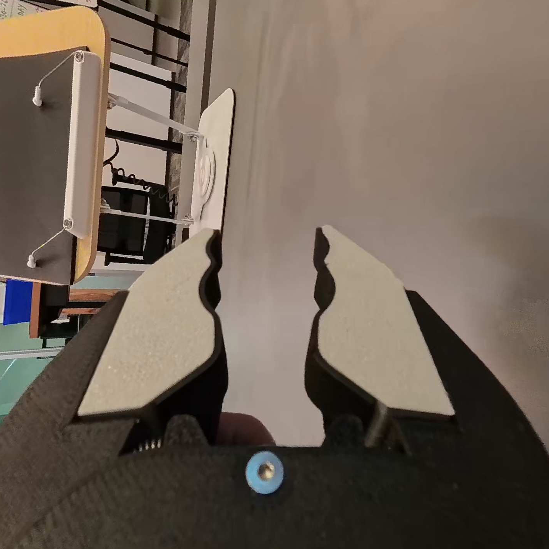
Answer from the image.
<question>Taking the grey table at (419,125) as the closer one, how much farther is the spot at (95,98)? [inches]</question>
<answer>7.4 in</answer>
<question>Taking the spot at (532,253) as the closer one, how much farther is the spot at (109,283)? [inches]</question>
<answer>149.7 in</answer>
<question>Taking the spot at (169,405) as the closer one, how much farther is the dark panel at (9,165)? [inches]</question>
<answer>13.0 in</answer>
